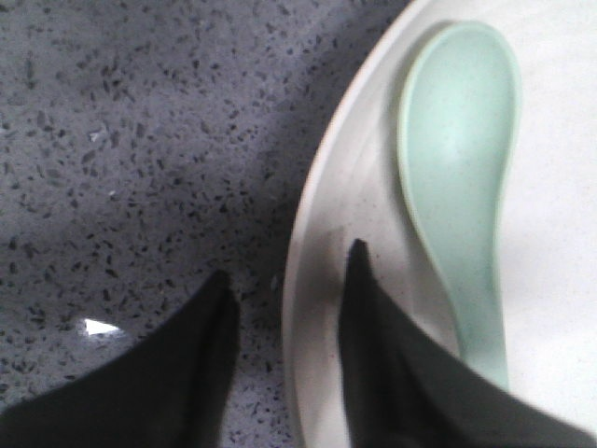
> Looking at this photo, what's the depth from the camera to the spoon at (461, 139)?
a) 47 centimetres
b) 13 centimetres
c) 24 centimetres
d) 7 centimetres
b
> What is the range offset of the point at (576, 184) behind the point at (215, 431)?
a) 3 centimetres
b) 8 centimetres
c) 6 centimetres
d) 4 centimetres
c
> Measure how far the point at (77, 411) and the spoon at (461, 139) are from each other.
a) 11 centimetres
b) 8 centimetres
a
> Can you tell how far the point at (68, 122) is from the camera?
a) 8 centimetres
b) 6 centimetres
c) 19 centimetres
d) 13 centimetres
d
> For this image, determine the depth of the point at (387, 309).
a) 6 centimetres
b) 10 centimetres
b
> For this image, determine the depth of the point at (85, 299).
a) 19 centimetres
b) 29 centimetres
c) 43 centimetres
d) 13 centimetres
d
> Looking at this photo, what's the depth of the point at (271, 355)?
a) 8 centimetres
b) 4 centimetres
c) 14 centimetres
c
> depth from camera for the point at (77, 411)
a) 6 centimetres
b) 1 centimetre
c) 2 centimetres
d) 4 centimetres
a
